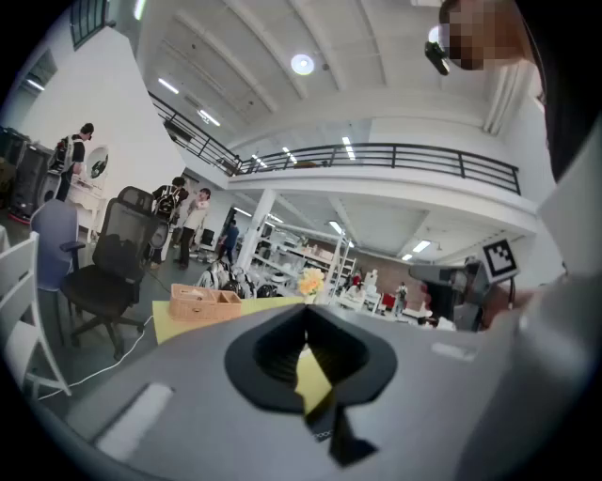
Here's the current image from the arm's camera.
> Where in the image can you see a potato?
Not visible.
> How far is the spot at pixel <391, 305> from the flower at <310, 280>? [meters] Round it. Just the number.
8.5
